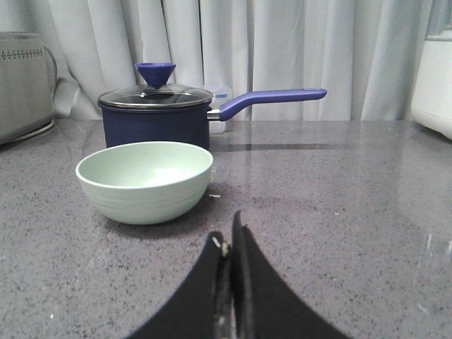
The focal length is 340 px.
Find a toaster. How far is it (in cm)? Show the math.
Location: (25, 92)
Endpoints: (26, 32), (26, 135)
Size in the image = 135 − 32 = 103 px
Physical size ≈ 18.7 cm
Depth = focal length × physical size / size in the image = 340 × 18.7 / 103 = 61.7 cm
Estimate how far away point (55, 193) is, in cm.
42.2
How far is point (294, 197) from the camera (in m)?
0.39
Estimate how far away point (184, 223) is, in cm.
34.1
